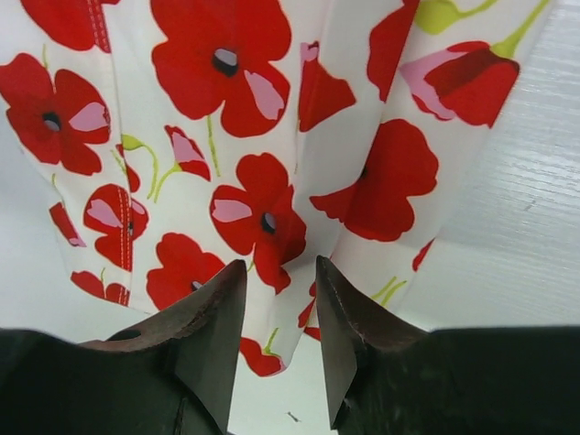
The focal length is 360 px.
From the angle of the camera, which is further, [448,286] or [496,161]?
[448,286]

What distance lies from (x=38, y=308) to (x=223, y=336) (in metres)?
0.335

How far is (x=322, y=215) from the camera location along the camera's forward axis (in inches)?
5.53

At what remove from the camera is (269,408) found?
0.281 meters

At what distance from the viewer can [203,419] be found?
0.080m

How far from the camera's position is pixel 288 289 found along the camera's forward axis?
6.36 inches

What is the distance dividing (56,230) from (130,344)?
0.613ft

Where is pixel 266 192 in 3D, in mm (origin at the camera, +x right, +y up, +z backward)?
(-10, 11, -156)

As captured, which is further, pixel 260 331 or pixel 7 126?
pixel 7 126

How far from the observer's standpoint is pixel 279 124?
0.141m

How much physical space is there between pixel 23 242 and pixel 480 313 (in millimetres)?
327

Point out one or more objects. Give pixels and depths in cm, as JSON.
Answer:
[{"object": "skirt", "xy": [227, 135], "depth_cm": 15.1}]

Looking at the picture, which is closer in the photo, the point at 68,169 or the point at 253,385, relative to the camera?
the point at 68,169

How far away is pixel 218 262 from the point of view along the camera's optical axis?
0.611 feet

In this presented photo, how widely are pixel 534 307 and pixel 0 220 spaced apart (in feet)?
1.183

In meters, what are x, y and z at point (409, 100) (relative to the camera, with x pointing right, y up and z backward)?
(0.043, 0.042, -0.130)

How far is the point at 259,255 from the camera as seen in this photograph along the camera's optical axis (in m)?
0.167

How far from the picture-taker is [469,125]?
126mm
